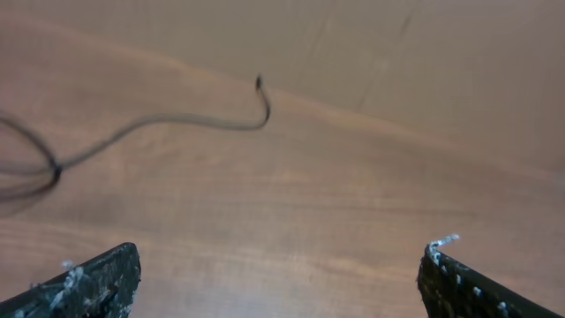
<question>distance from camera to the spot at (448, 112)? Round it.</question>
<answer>Around 65 centimetres.</answer>
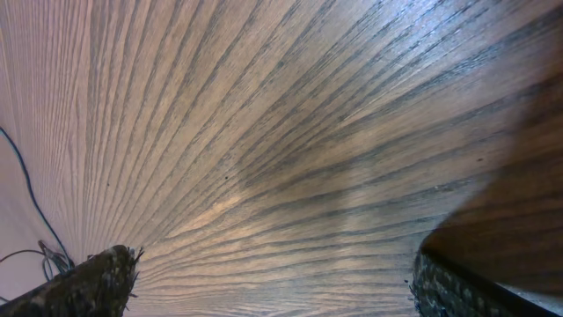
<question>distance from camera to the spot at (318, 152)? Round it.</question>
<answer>Around 10 centimetres.</answer>
